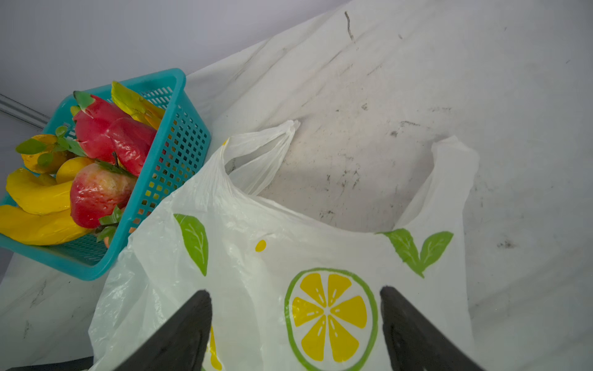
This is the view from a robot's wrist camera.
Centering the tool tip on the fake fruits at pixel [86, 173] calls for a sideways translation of 235 mm to the left.
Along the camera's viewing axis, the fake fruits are 239 mm out.
